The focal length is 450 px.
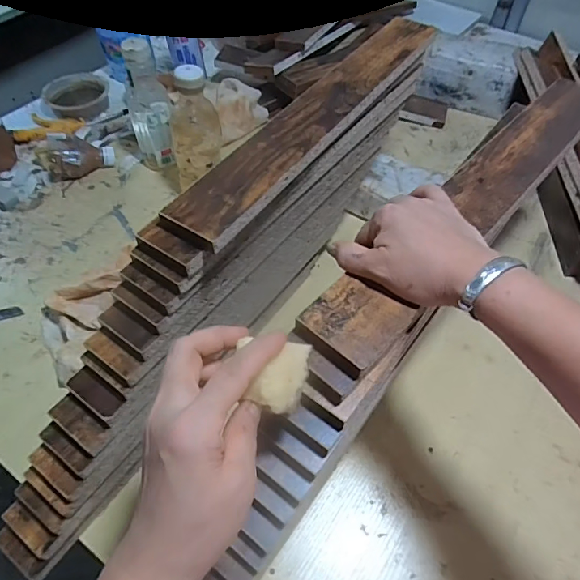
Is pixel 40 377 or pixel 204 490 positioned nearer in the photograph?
pixel 204 490

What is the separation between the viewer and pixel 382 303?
332mm

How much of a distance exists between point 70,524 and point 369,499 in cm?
30.1

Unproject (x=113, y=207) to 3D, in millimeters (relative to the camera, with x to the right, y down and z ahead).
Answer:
(-285, -133, 732)

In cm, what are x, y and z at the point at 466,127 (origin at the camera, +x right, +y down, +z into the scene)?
(34.4, -31.6, 87.9)

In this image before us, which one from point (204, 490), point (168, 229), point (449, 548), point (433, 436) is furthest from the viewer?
point (433, 436)

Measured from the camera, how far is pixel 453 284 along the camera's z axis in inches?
11.92

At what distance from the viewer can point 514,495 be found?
0.490 meters

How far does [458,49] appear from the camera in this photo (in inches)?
33.95

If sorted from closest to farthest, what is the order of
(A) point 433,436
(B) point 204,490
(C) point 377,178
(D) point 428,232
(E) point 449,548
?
(B) point 204,490 → (D) point 428,232 → (E) point 449,548 → (A) point 433,436 → (C) point 377,178

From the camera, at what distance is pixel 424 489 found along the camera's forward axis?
1.618 feet

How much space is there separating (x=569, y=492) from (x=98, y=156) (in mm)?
813

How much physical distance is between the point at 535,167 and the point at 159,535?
0.435 m

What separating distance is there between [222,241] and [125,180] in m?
0.476

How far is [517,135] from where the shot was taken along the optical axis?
18.18 inches

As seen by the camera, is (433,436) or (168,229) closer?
(168,229)

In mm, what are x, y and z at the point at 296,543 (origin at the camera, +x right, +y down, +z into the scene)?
(7, 256, 457)

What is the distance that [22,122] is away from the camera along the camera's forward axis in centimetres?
87.1

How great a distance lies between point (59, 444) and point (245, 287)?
9.13 inches

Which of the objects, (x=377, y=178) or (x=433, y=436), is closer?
(x=433, y=436)

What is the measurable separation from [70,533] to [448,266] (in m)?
0.430

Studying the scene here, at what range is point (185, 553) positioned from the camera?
23.6 cm

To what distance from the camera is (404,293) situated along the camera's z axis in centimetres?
32.5
